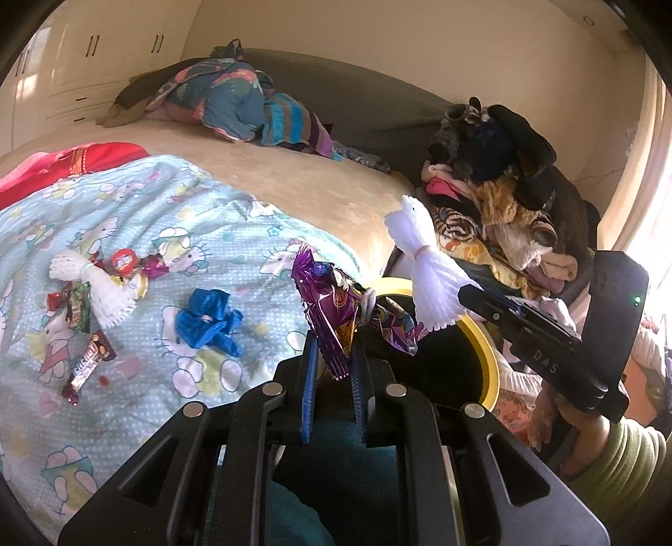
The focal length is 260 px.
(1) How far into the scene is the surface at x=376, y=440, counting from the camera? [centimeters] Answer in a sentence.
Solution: The distance between the lens and the surface at x=376, y=440 is 6.3 cm.
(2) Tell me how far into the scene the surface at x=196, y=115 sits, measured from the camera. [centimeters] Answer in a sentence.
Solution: The surface at x=196, y=115 sits 80.8 cm from the camera.
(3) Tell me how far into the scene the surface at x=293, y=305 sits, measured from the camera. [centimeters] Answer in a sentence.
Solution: The camera sees the surface at x=293, y=305 at a depth of 32.8 cm.
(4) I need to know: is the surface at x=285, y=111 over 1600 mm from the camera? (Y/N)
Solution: N
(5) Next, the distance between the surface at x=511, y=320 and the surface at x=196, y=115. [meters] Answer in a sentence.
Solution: A straight line from the surface at x=511, y=320 to the surface at x=196, y=115 would be 1.188 m long.
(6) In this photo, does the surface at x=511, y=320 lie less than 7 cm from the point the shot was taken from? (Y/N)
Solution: N
